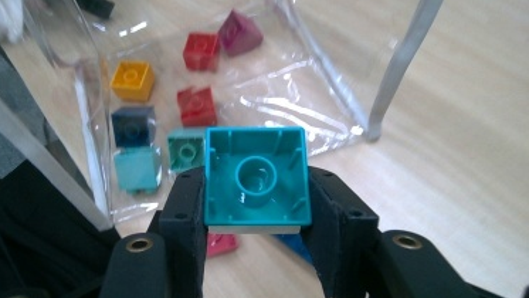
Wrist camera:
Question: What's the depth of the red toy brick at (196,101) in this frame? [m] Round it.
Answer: Its depth is about 0.28 metres.

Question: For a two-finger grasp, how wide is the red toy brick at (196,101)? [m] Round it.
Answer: About 0.03 metres.

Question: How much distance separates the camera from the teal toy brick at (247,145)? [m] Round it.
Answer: 0.10 metres or so.

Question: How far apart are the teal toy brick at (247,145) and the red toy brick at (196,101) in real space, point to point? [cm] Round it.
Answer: Around 19 centimetres.

